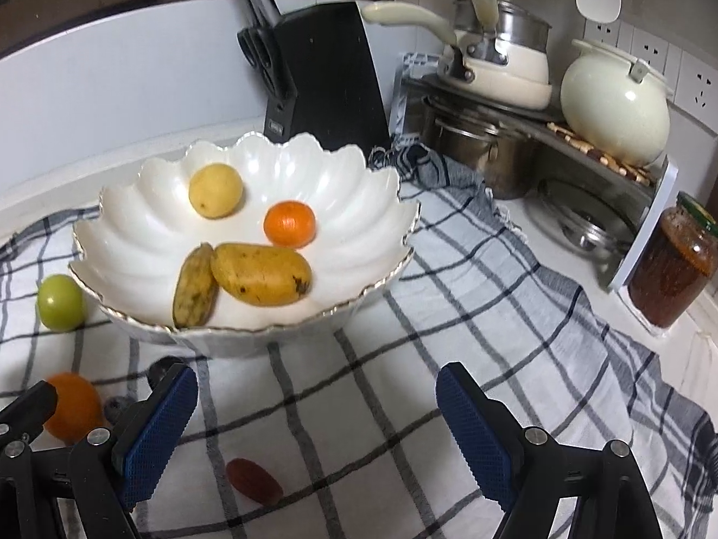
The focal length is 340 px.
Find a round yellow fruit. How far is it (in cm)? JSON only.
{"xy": [215, 190], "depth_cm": 31.0}
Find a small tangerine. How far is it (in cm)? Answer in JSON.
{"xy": [290, 224], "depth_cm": 28.6}
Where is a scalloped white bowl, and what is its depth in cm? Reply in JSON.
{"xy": [122, 204], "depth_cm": 28.6}
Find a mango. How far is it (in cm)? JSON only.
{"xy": [259, 274], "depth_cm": 23.1}
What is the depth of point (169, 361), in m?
0.198
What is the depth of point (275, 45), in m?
0.289
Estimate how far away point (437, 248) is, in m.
0.328
